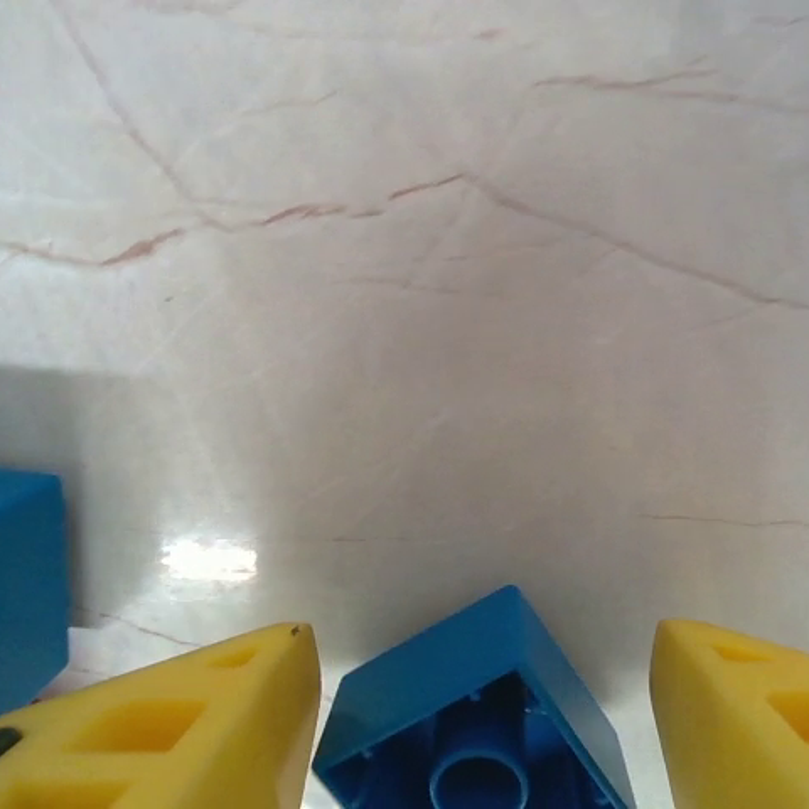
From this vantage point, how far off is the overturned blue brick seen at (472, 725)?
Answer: 8.5 centimeters
